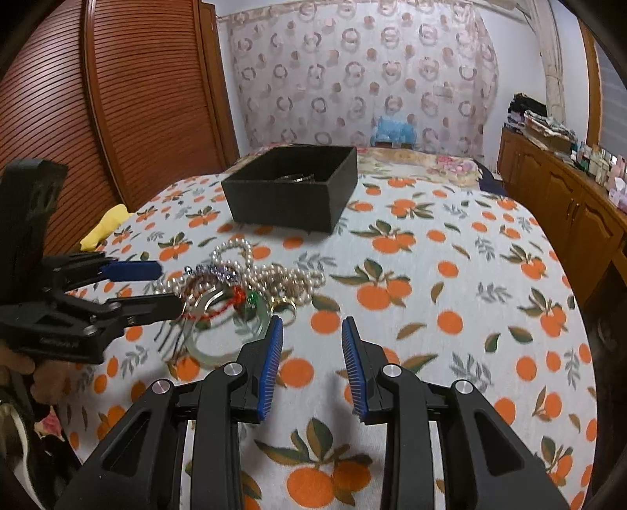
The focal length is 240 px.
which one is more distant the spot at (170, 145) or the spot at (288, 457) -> The spot at (170, 145).
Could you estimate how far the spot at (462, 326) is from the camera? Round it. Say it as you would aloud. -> Fifteen centimetres.
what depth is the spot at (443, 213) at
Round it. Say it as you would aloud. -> Twenty-six centimetres.
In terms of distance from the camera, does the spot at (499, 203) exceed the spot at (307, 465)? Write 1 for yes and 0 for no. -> 1
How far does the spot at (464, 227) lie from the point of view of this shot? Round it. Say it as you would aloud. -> Twenty-three centimetres.
